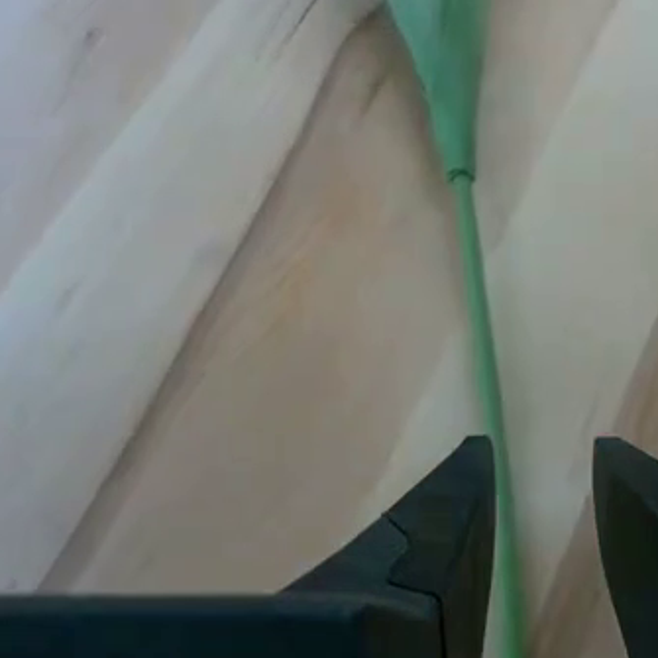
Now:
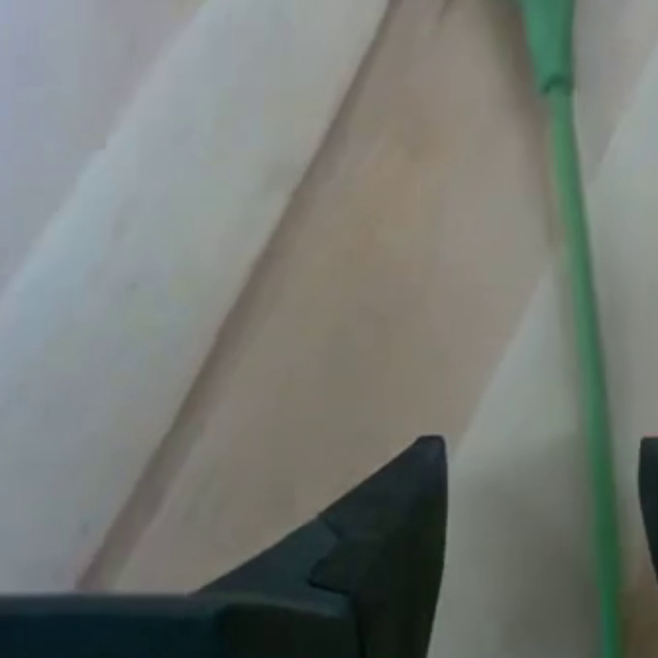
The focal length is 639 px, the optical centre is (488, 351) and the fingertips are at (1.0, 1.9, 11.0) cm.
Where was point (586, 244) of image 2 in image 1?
[487, 311]
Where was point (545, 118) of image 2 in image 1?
[451, 203]
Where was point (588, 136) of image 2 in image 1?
[487, 220]
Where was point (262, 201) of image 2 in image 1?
[196, 274]
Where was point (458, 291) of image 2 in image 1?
[373, 355]
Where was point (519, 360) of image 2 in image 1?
[428, 416]
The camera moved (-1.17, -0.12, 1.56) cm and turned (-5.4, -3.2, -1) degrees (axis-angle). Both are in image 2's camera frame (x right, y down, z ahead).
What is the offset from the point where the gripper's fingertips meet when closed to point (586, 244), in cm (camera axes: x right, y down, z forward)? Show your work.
Match in image 1: (487, 311)
Lens distortion: small
Corrected for the turn = (487, 311) rotated by (5.4, 3.2, 1) degrees = (524, 250)
Parallax in x = 524 - 586 = -62 px
Pixels from centre = 524 - 488 = 36 px
Depth = (focal length * move right - pixels from centre * move ahead) / parallax = (639 * (-1.17) - 36 * 1.56) / (-62) = (-747.63 - 56.16) / (-62) = -803.79 / (-62) = 13.0 cm
Right of the camera = (x - centre x) * depth / focal length = (586 - 488) * 13.0 / 639 = 2.0 cm
Down from the camera = (y - centre y) * depth / focal length = (244 - 351) * 13.0 / 639 = -2.2 cm
From the fingertips = (right, down, depth) - fingertips = (2.0, -2.2, 13.0) - (1.0, 1.9, 11.0) = (1.0, -4.1, 2.0) cm
Is that point where the fingertips would close? no
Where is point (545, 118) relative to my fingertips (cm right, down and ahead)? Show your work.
Match in image 1: (451, 203)
Lens distortion: small
Corrected for the turn = (451, 203) rotated by (5.4, 3.2, 1) degrees = (489, 138)
Parallax in x = 489 - 545 = -56 px
Pixels from centre = 489 - 488 = 1 px
Depth = (focal length * move right - pixels from centre * move ahead) / parallax = (639 * (-1.17) - 1 * 1.56) / (-56) = (-747.63 - 1.56) / (-56) = -749.19 / (-56) = 13.4 cm
Right of the camera = (x - centre x) * depth / focal length = (545 - 488) * 13.4 / 639 = 1.2 cm
Down from the camera = (y - centre y) * depth / focal length = (118 - 351) * 13.4 / 639 = -4.9 cm
From the fingertips = (right, down, depth) - fingertips = (1.2, -4.9, 13.4) - (1.0, 1.9, 11.0) = (0.2, -6.8, 2.4) cm
Is that point where the fingertips would close? no
